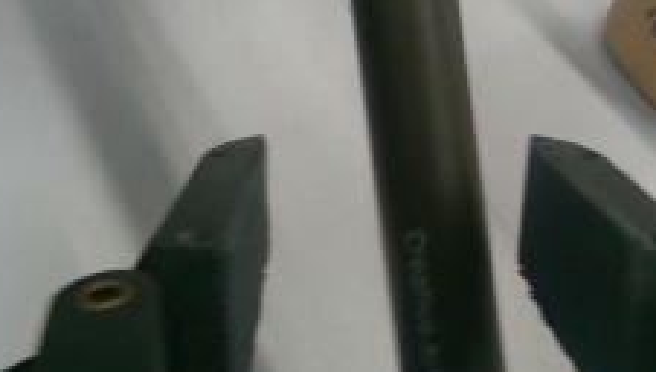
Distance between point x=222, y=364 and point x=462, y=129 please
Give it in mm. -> about 44 millimeters
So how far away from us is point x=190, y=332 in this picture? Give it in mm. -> about 76 millimeters
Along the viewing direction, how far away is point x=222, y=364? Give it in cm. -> about 7.7 centimeters
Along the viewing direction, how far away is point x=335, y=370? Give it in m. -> about 0.192 meters
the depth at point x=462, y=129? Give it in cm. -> about 8.6 centimeters
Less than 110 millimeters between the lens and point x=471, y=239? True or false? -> true
